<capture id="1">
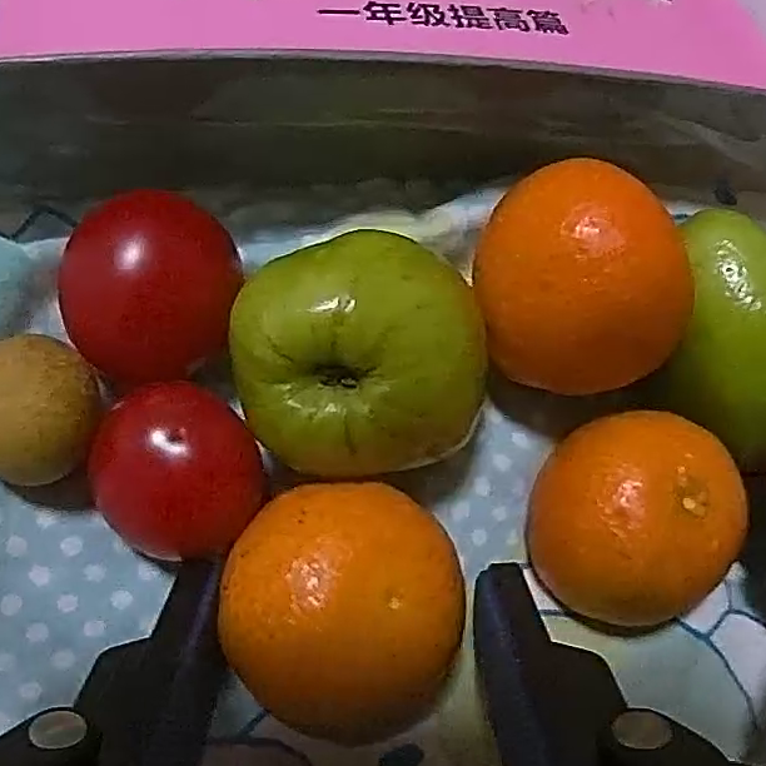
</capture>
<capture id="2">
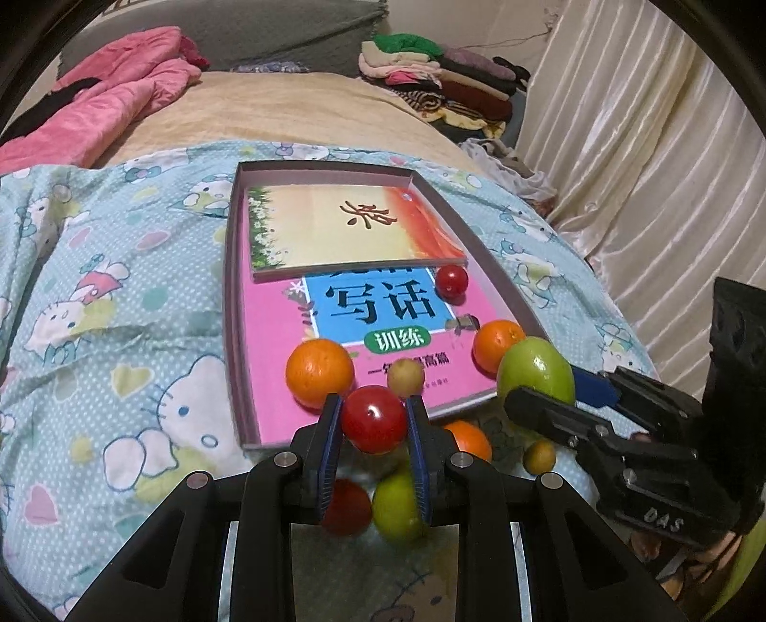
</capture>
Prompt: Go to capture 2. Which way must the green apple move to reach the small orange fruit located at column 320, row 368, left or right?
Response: Left.

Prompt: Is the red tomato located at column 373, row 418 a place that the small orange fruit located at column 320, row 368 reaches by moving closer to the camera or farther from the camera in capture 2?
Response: Closer.

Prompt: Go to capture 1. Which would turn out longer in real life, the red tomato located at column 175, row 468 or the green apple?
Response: The green apple.

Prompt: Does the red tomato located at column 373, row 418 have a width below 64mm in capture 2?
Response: Yes.

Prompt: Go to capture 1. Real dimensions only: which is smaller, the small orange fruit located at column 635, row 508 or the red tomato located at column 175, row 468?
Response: The red tomato.

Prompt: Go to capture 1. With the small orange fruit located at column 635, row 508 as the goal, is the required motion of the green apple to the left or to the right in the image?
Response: Right.

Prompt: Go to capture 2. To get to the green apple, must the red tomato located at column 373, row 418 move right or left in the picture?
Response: Right.

